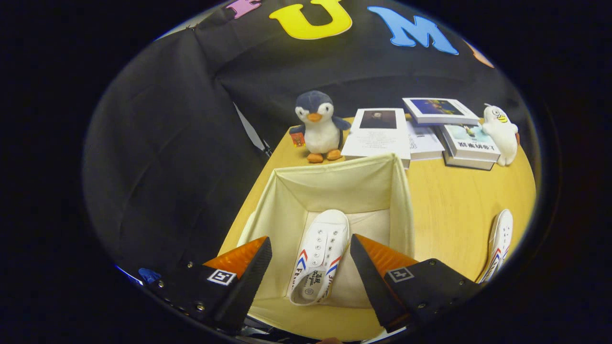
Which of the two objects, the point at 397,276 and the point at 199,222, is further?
the point at 199,222

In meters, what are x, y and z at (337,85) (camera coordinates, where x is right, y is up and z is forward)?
(0.120, 0.468, 0.568)

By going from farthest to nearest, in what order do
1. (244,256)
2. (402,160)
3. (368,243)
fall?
1. (402,160)
2. (368,243)
3. (244,256)

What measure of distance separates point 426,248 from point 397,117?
1.388 feet

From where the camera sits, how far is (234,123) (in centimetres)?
79.4

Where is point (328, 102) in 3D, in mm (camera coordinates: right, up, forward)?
(46, 223, 358)

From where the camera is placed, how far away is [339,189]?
0.258 m

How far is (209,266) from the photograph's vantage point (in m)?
0.070

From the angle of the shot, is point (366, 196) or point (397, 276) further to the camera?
point (366, 196)

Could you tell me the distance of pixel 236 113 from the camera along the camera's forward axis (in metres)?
0.783

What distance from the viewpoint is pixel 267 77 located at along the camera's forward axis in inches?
23.82

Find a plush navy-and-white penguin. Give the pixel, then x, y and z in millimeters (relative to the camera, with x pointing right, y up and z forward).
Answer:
[317,126], at (20, 161, 409)

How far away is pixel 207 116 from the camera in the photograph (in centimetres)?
63.5

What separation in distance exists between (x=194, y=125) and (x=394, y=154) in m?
0.833

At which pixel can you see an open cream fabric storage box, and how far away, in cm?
(334, 183), 24.8 cm

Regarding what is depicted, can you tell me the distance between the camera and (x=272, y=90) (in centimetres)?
66.9

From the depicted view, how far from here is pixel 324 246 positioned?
0.248 meters

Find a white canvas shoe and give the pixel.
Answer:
[499,241]

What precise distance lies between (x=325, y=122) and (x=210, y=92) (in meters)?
0.734

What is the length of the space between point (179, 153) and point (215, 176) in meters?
0.253

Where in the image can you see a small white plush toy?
(501, 134)

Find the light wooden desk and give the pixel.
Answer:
[454,210]
